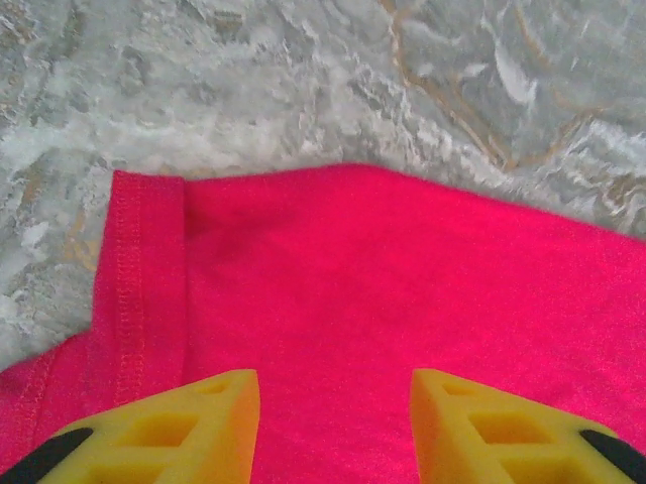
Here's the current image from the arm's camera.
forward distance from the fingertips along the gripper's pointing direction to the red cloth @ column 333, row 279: 76 mm
